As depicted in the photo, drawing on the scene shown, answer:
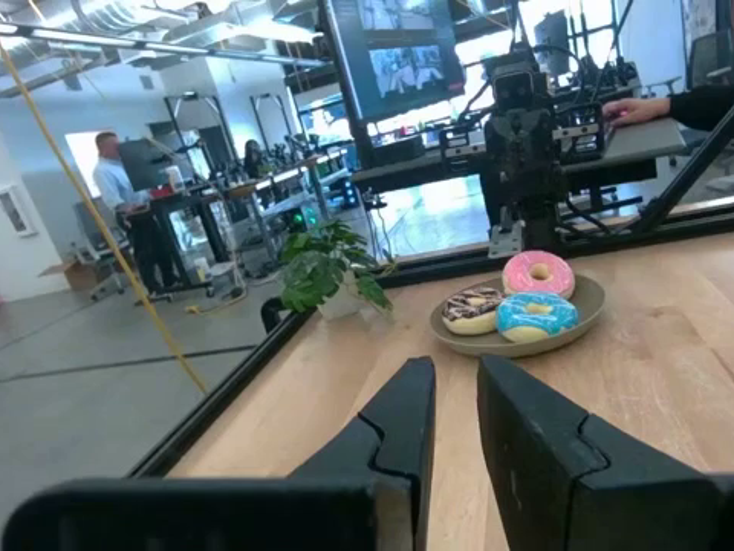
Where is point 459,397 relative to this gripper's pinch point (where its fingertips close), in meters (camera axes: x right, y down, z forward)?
(0.067, 0.092, 0.342)

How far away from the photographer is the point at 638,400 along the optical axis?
0.37m

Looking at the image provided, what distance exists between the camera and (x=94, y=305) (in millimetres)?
4812

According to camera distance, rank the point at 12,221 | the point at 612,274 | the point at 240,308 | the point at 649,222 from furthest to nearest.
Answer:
the point at 12,221, the point at 240,308, the point at 649,222, the point at 612,274

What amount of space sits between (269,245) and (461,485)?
4.12m

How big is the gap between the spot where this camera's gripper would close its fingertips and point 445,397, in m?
0.36

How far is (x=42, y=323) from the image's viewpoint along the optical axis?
175.15 inches

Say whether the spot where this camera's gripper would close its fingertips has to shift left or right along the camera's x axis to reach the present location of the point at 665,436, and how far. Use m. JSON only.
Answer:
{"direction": "right", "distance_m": 0.190}

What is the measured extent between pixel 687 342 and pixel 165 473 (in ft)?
1.63

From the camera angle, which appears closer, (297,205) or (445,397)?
(445,397)

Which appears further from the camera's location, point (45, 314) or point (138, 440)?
point (45, 314)

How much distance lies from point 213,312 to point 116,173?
1.59 metres

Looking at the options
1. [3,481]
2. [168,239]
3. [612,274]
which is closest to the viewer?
[612,274]

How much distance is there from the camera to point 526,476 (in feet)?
0.23

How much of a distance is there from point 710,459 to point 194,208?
4.19 metres

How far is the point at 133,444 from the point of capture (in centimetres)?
220.3

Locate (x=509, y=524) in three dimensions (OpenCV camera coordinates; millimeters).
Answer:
(24, 42, 81)

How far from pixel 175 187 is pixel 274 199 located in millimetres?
804

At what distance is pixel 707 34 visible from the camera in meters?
3.37

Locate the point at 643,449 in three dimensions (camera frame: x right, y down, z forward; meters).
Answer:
(0.036, 0.023, 0.061)

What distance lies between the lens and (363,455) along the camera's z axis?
63 millimetres

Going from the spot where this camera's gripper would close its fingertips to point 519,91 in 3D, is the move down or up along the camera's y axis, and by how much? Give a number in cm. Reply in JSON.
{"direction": "up", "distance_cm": 23.9}

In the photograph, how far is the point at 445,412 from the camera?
432 mm

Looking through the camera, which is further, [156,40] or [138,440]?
[156,40]

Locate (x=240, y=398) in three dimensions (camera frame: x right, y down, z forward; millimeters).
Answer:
(-143, 141, 578)

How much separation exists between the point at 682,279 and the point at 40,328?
5.02m

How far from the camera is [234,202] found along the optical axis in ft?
14.43
